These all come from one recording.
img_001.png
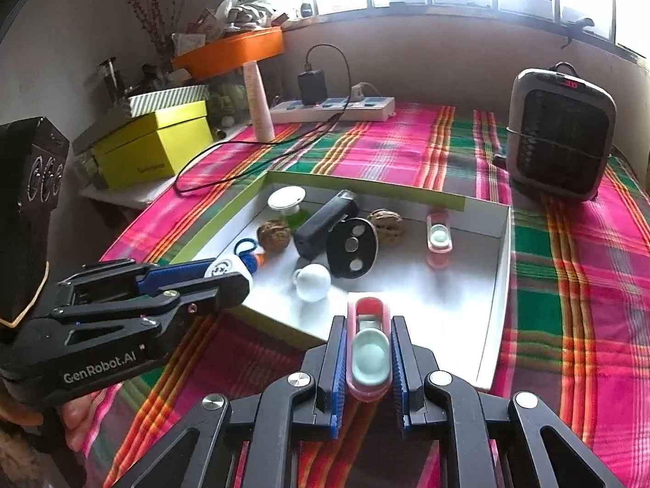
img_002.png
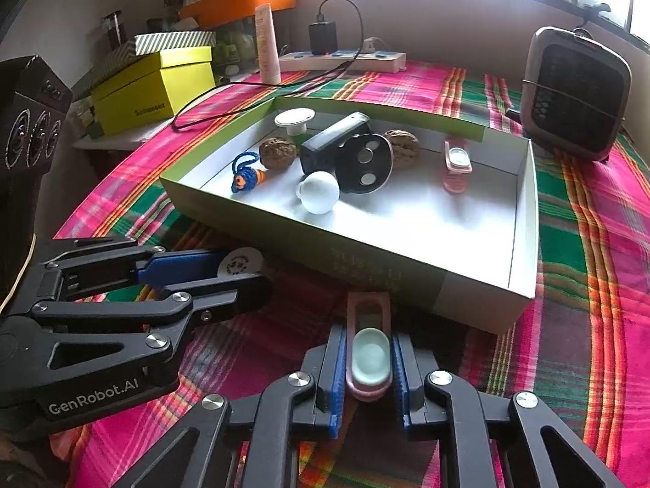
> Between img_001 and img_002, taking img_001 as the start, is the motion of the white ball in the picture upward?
yes
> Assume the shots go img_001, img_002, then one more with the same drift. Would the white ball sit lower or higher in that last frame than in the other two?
higher
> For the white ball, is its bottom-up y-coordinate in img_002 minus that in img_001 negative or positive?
positive
